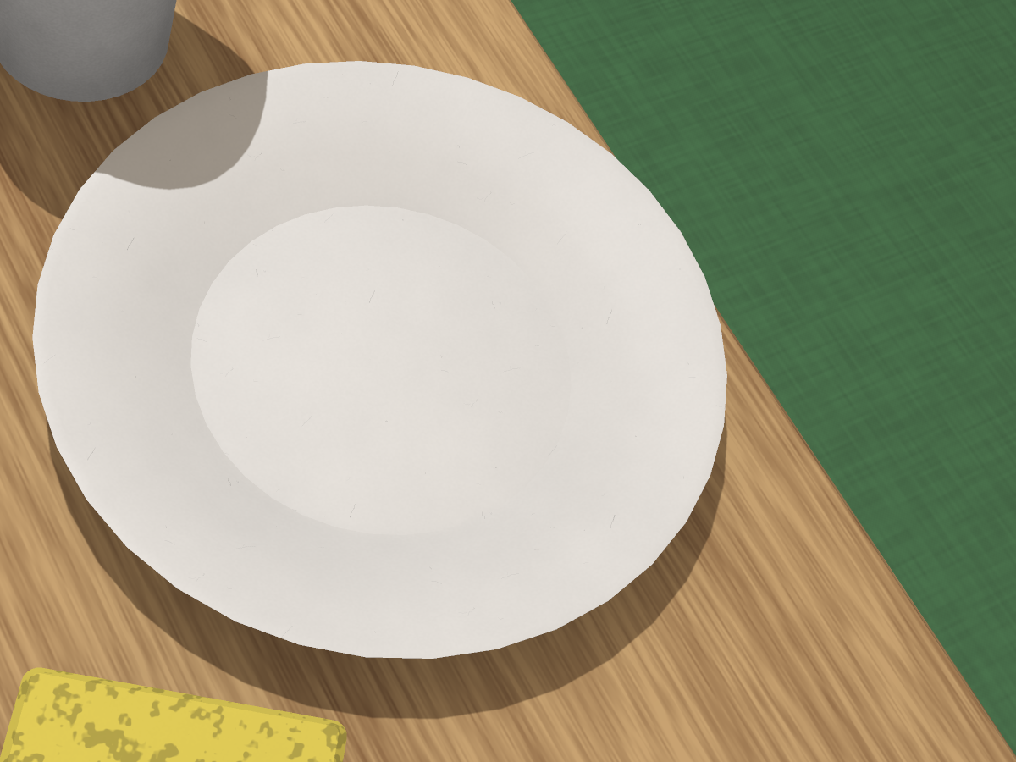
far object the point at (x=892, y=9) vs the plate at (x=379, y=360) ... point at (x=892, y=9)
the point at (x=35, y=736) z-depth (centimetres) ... 36.6
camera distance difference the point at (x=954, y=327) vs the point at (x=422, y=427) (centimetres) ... 102.9
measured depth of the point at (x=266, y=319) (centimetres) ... 45.2
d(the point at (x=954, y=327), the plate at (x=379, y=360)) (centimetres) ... 110.0
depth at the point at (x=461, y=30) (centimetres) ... 52.0
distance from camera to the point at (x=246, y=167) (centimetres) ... 46.7
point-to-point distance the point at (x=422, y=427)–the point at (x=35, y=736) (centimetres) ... 12.7
